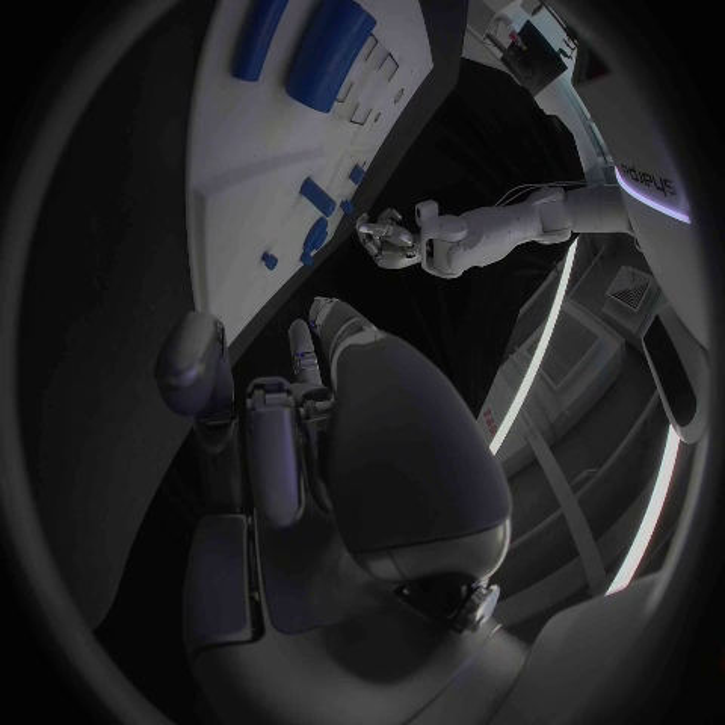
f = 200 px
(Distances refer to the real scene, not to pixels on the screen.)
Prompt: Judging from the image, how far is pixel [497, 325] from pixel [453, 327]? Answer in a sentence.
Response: It comes to 43.7 centimeters.

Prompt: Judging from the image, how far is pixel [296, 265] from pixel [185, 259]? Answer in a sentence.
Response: It comes to 26.3 centimeters.

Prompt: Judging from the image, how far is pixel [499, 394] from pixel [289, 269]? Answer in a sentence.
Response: It comes to 481.9 centimeters.

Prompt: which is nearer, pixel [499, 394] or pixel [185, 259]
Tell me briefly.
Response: pixel [185, 259]

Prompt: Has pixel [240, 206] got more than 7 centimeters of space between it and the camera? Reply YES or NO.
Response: YES

